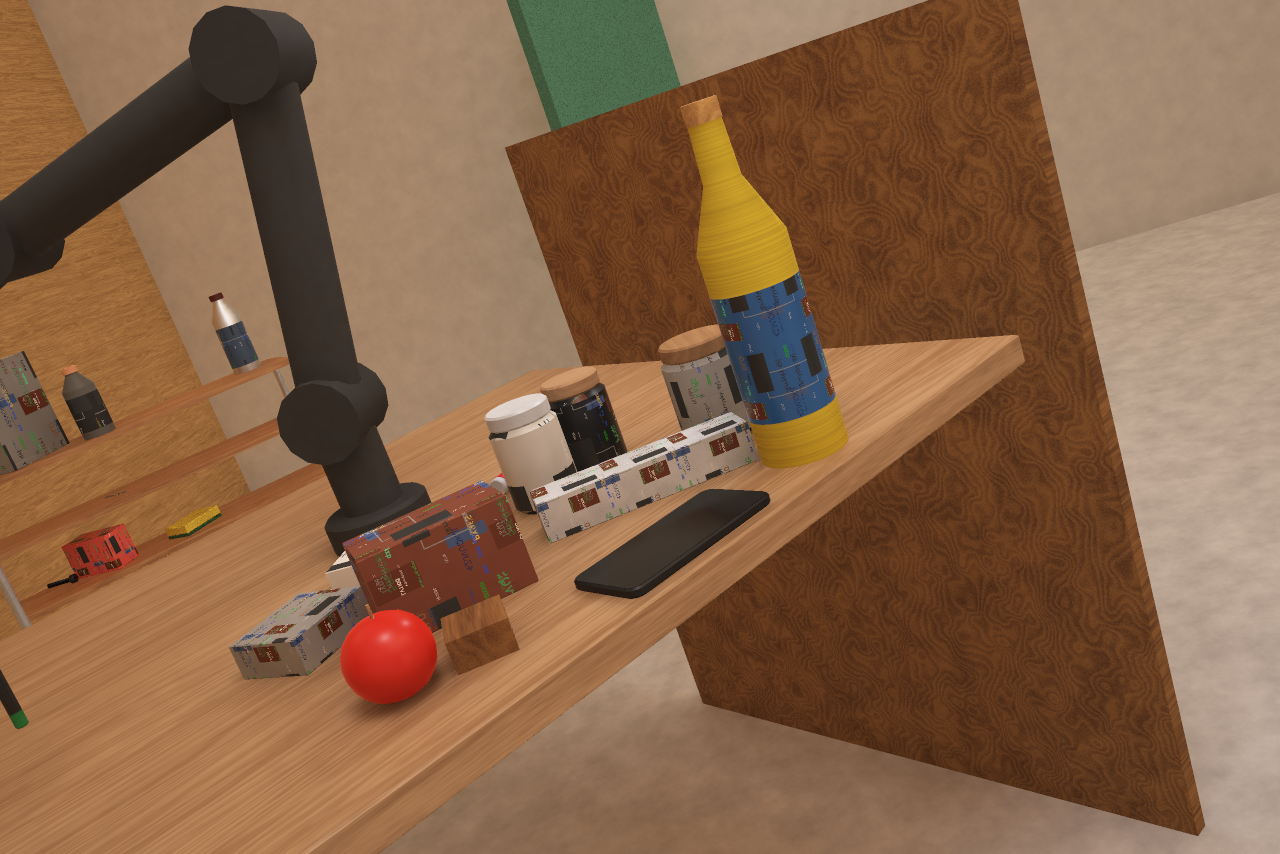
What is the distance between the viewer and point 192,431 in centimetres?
441.3

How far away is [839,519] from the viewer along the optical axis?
4.907 feet

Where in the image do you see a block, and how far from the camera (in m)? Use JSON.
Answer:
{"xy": [478, 635], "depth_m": 0.764}

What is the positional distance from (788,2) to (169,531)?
2.644m

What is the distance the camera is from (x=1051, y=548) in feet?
4.168

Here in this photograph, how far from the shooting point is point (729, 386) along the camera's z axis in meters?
1.037

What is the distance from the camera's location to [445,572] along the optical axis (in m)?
0.849

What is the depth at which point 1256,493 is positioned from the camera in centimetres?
198.1

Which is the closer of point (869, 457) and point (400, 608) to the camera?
point (400, 608)

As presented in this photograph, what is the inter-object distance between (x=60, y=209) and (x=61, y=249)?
120 mm

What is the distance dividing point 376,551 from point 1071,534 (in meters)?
0.785

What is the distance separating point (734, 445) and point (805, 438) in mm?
72

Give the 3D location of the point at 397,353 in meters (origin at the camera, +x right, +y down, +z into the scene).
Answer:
(-0.946, -0.287, 4.412)

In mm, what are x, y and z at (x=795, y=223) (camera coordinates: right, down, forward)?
(184, -240, 1336)

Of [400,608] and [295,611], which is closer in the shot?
[400,608]

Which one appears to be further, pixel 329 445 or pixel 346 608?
pixel 329 445

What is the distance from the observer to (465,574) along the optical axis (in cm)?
85.6

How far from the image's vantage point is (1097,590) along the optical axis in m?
1.250

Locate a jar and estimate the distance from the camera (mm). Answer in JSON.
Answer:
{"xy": [528, 447], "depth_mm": 1012}
